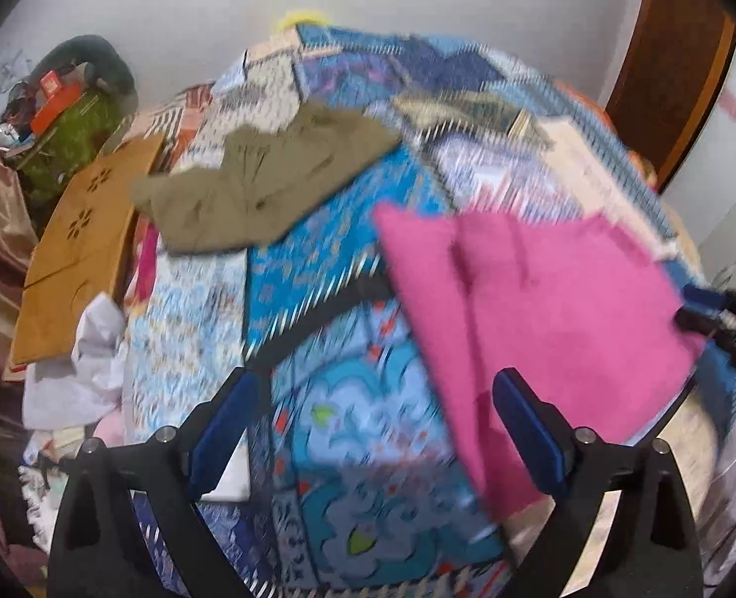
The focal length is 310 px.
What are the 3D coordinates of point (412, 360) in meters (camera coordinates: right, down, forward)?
(0.025, 0.034, 0.167)

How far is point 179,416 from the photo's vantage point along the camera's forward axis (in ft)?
0.68

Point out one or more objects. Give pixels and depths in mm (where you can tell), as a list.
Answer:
- olive green garment (263, 186): 366 mm
- bedspread (322, 245): 258 mm
- brown cardboard box (79, 250)
- wooden door (670, 81)

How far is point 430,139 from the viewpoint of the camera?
294mm

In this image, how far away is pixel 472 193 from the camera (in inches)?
9.91

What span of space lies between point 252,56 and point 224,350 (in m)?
0.65

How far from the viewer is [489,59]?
47.0cm

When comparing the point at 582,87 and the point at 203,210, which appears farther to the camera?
the point at 582,87

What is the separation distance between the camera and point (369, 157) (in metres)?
0.31

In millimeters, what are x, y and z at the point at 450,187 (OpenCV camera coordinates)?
(73, -98, 250)

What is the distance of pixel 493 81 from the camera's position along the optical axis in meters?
0.45

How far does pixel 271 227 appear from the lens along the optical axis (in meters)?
0.34

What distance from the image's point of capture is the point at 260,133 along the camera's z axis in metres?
0.41

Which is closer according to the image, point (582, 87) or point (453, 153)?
point (453, 153)

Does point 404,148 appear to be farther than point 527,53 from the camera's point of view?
No

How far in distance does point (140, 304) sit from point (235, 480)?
0.21 metres

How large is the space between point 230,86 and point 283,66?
0.12m

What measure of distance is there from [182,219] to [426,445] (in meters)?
0.34
